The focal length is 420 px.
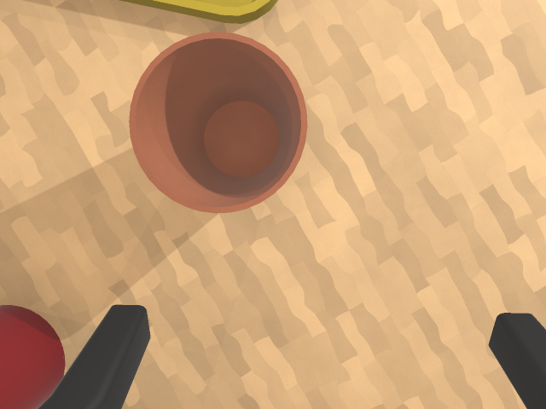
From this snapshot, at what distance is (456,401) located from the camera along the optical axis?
32.0 centimetres

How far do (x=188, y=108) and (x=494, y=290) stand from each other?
0.828 feet

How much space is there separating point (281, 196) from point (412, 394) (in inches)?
7.09

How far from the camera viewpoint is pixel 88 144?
31.5 centimetres

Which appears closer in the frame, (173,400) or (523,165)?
(523,165)

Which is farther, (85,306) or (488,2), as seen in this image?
(85,306)

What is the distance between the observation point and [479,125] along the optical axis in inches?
11.92

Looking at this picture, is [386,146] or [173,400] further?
[173,400]

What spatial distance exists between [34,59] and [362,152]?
0.250 meters

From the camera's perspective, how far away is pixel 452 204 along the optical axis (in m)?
0.308

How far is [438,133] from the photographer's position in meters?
0.304

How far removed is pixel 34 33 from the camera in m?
0.310

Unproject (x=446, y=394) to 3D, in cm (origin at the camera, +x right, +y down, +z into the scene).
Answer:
(13.1, 14.3, 32.0)

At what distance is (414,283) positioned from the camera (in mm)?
314

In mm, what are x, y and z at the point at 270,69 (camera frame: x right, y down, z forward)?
(-2, -69, 217)

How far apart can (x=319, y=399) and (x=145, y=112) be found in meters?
0.245

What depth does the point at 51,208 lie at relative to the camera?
1.052 feet
